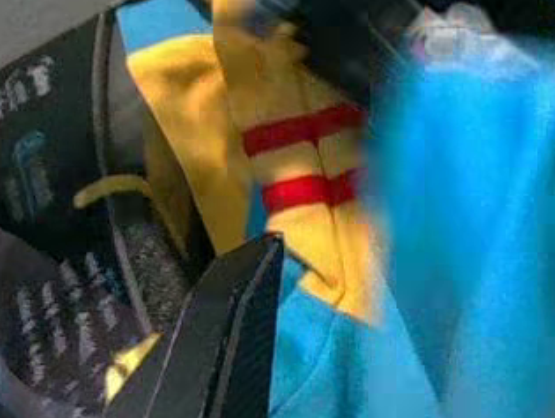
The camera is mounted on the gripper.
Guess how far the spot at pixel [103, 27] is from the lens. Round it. 34 cm
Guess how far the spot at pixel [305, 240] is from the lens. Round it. 26 cm
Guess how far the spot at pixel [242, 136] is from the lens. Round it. 29 cm
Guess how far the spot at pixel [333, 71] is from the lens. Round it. 22 cm
